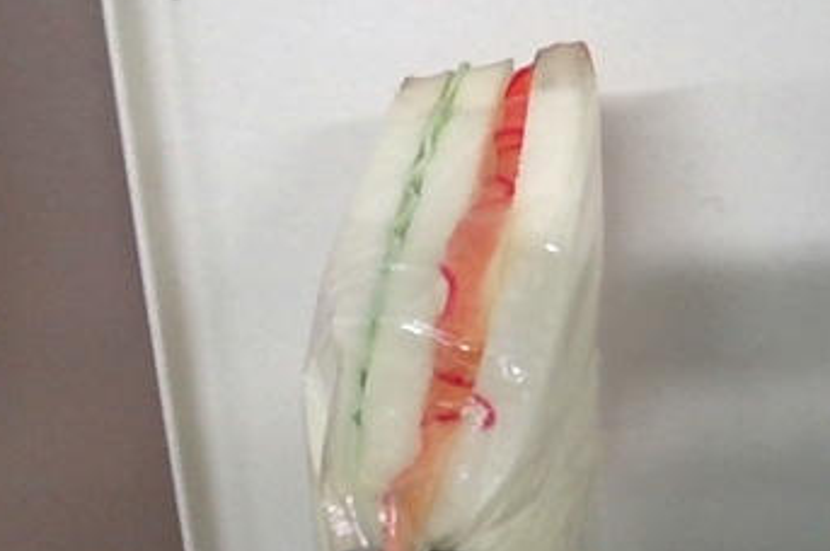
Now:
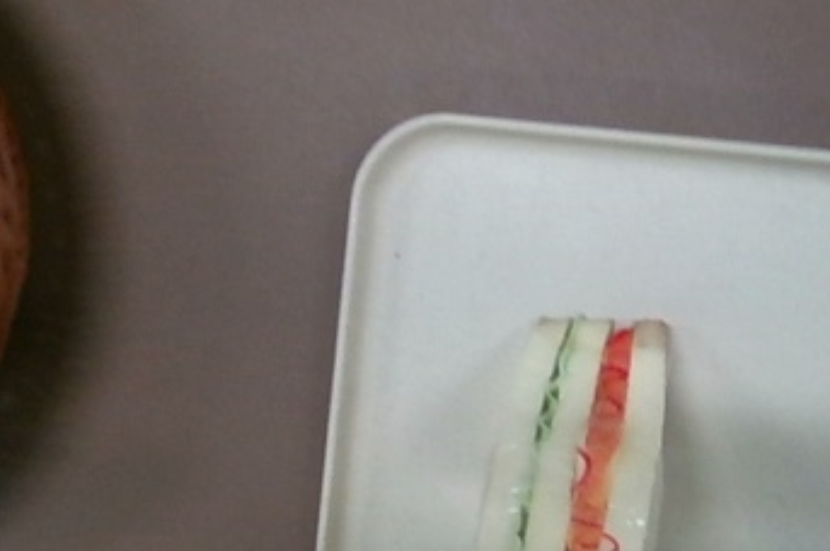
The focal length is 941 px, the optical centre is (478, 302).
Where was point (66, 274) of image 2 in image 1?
out of view
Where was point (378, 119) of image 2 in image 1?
out of view
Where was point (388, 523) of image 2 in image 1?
[247, 345]
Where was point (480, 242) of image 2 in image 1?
out of view
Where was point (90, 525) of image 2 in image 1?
out of view
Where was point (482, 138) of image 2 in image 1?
out of view
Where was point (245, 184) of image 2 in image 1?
out of view
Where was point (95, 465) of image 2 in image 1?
out of view
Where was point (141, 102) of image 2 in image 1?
out of view
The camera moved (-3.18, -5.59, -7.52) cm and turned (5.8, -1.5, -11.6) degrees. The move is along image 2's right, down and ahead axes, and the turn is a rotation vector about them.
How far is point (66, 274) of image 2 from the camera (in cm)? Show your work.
Same point in image 1: out of view, so can't triangulate
Depth by eye ≈ 38.0 cm
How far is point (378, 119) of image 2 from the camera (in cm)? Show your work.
Same point in image 1: out of view, so can't triangulate
Depth by eye ≈ 34.7 cm
